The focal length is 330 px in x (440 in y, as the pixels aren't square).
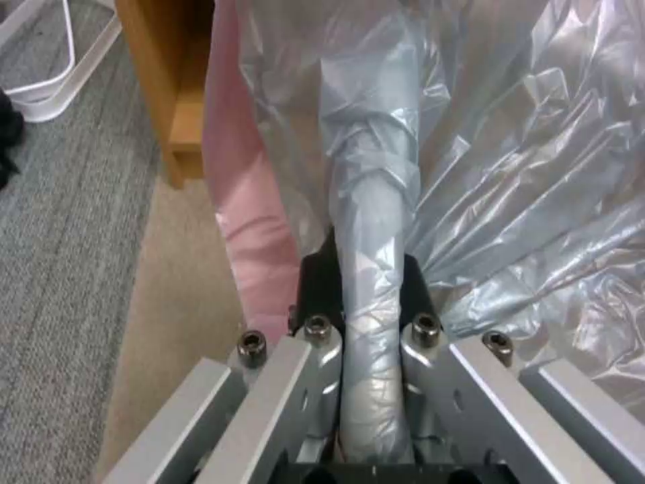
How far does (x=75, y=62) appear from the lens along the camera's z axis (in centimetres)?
55.5

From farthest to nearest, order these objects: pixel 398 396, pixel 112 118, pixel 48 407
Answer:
1. pixel 112 118
2. pixel 48 407
3. pixel 398 396

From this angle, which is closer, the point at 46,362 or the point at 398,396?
the point at 398,396

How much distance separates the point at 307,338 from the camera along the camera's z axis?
97 mm

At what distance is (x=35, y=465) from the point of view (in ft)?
1.079

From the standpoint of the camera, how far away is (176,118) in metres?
0.440

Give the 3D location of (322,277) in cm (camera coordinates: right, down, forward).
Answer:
(0.0, 1.0, 11.7)

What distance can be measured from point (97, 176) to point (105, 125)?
0.254 feet

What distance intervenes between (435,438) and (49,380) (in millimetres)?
432

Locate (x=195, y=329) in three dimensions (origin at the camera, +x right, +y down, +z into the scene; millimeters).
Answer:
(-155, 80, 397)

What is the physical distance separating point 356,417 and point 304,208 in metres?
0.078

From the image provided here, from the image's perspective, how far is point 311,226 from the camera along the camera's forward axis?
0.152 m

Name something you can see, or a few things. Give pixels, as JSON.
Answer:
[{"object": "garbage bag", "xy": [510, 167]}]

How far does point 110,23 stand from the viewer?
1.951ft

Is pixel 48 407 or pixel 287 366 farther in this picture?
pixel 48 407

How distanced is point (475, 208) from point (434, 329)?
3.17 inches

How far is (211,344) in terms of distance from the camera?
15.39 inches

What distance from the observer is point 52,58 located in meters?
0.554
